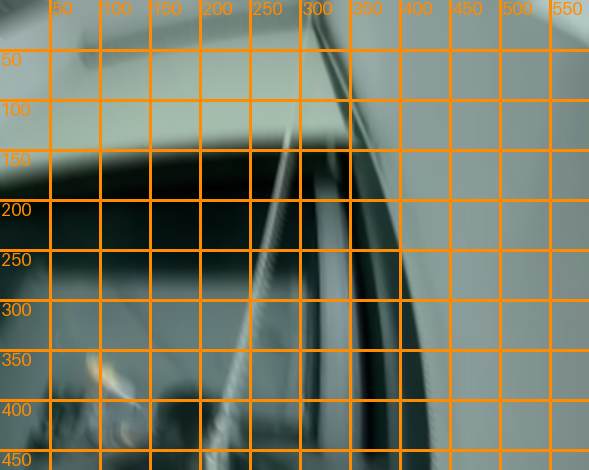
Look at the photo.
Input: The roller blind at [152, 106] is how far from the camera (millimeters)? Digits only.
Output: 539
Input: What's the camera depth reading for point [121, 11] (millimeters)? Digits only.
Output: 839
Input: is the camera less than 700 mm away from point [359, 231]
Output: yes
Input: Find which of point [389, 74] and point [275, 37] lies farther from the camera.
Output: point [275, 37]
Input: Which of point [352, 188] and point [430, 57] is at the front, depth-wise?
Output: point [430, 57]
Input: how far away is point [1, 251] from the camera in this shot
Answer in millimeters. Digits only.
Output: 398
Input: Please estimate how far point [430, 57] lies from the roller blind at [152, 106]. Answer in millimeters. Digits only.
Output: 469
